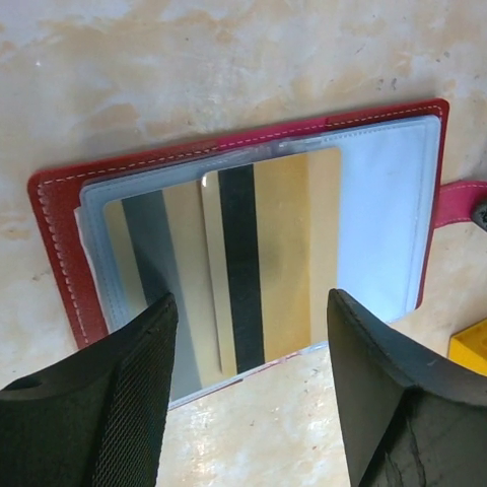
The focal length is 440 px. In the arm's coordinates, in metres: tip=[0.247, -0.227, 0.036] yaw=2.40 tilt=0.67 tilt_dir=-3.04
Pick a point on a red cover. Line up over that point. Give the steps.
Red cover: at (55, 185)
Going straight down, the gripper lands at: (238, 284)
Gap right in the image ~ -0.055 m
Gap up in the image ~ 0.043 m
Image right, in the arm's axes = (cos(yaw), sin(yaw)) = (cos(2.40), sin(2.40)) = (-0.737, 0.675)
Image up, in the arm's axes = (-sin(yaw), cos(yaw)) = (-0.675, -0.737)
Move = gap right * image right + gap up * image up = -0.055 * (-0.737, 0.675) + 0.043 * (-0.675, -0.737) = (0.012, -0.069) m
Goal = tip + move = (0.247, -0.227) + (0.012, -0.069) = (0.259, -0.296) m
Length of the move = sqrt(0.012**2 + (-0.069)**2) = 0.070 m
Lined up before moving (within 0.02 m)? 0.070 >= 0.02, so no
